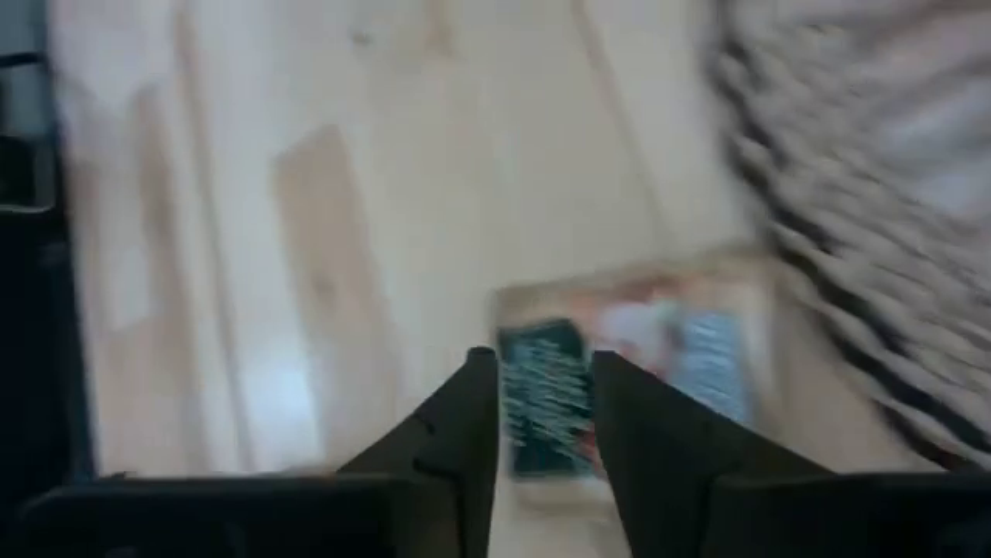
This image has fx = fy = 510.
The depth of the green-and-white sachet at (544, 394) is 0.145 m.
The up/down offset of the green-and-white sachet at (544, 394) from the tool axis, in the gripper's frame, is 0.025 m down.
